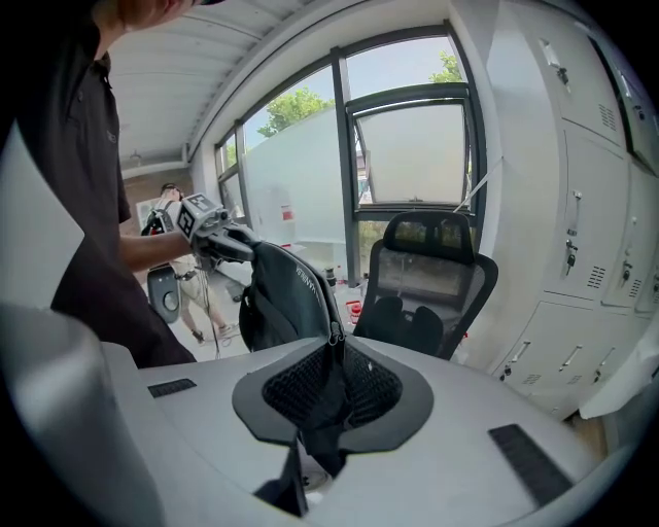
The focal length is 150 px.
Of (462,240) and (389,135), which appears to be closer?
(462,240)

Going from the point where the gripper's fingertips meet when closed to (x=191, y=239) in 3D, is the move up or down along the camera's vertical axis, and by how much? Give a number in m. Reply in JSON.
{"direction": "up", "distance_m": 0.099}

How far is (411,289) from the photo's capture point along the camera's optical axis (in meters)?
0.584

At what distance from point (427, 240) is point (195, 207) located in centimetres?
68.6

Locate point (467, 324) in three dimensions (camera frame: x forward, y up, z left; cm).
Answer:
(40.2, -20.6, -44.3)

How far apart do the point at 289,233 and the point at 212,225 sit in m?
0.842

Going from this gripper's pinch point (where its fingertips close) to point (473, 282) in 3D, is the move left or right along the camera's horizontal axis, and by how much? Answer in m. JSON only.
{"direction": "right", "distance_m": 0.466}

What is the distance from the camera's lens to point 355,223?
122.0cm

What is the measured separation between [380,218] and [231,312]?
1979 millimetres

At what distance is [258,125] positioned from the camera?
1450 millimetres

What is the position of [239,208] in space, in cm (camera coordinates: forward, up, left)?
(217.5, 86.2, 150.8)

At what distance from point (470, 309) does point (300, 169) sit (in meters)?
1.616

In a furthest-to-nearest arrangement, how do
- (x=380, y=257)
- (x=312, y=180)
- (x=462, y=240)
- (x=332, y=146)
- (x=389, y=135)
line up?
(x=312, y=180), (x=332, y=146), (x=389, y=135), (x=380, y=257), (x=462, y=240)

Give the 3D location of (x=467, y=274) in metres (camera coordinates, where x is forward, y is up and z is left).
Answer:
(0.429, -0.039, -0.449)

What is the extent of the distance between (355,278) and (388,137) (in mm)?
1195

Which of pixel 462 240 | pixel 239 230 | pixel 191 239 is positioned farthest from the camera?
pixel 462 240

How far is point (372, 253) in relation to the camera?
735 mm

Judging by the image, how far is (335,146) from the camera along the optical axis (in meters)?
1.088

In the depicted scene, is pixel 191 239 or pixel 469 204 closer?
pixel 191 239

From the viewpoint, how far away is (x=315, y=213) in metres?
1.441

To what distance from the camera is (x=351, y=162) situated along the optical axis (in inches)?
40.94

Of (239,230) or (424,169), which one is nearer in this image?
(239,230)

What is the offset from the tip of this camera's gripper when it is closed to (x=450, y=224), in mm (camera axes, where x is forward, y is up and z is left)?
(343, 181, -401)

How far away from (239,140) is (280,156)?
3.254 feet

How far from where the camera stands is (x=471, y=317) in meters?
0.400

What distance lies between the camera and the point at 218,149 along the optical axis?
6.753 feet

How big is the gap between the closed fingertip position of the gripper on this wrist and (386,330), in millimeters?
610
